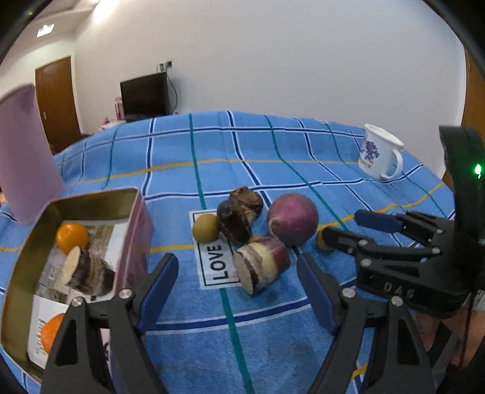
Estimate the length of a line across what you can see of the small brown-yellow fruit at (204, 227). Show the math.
Physical size ≈ 2.9 cm
Endpoints: (204, 213), (206, 243)
Size in the image = √((206 - 204)² + (243 - 213)²) = 30 px
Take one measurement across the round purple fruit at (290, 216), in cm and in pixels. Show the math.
Physical size ≈ 4.9 cm
Endpoints: (272, 202), (313, 234)
Size in the image = √((313 - 272)² + (234 - 202)²) = 52 px
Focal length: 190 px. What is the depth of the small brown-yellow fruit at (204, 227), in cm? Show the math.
Distance from the camera = focal length · physical size / size in the image = 190 · 2.9 / 30 = 18.4 cm
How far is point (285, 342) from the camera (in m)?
0.11
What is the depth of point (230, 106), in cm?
132.9
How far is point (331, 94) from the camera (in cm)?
94.5
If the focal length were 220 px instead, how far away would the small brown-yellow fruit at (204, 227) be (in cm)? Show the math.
Distance from the camera = focal length · physical size / size in the image = 220 · 2.9 / 30 = 21.3 cm
